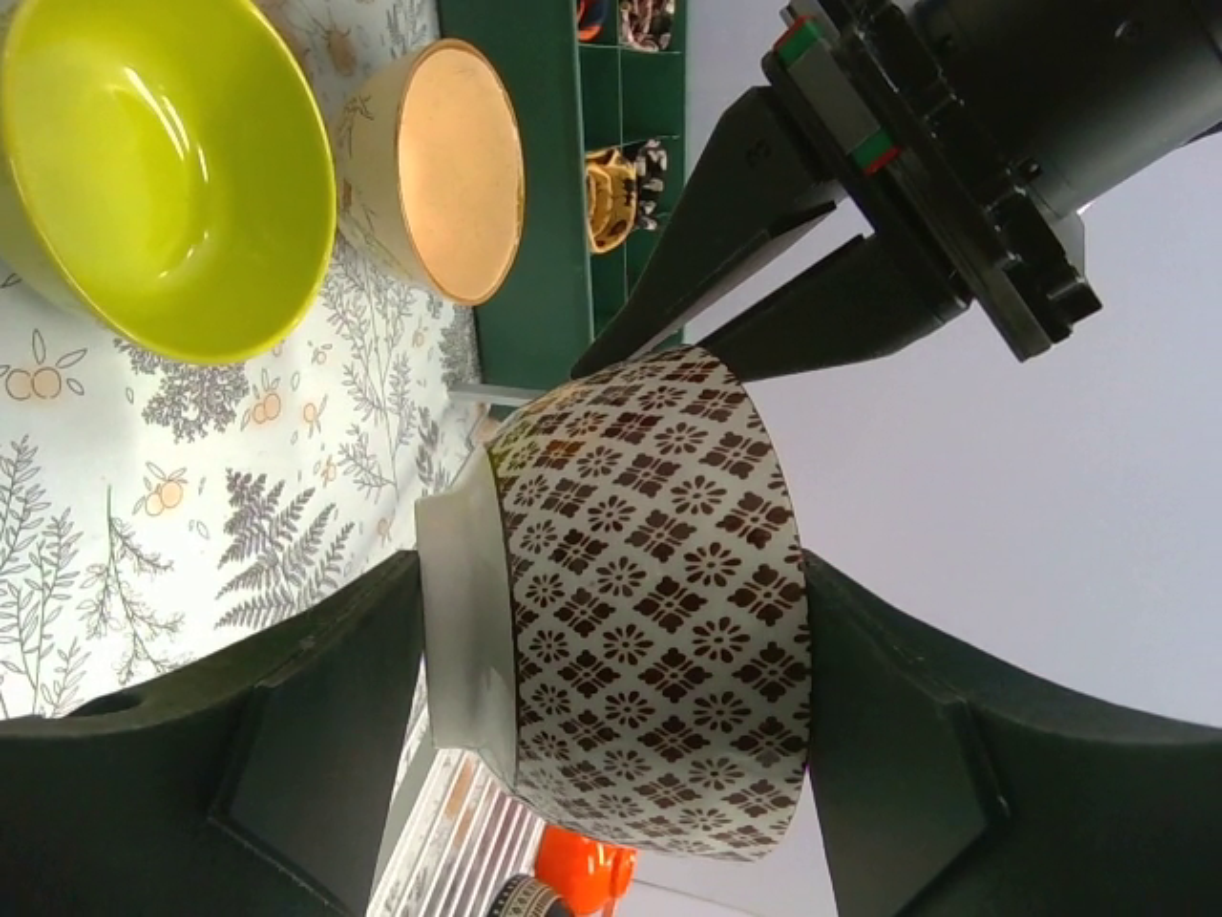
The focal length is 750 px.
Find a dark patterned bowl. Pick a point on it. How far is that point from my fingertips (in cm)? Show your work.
Where the fingertips would meet: pixel (604, 563), depth ≈ 14.9 cm
Dark patterned bowl: pixel (617, 639), depth ≈ 12.2 cm
Forward = object depth - fingertip depth = 12.2 - 14.9 = -2.7 cm
Right of the fingertips ≈ 0.2 cm
Down from the fingertips ≈ 0.9 cm
Distance = √(forward² + right² + down²) = √((-2.7)² + 0.2² + 0.9²) = 2.9 cm
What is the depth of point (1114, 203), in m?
0.54
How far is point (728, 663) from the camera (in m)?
0.12
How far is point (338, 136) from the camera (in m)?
0.30
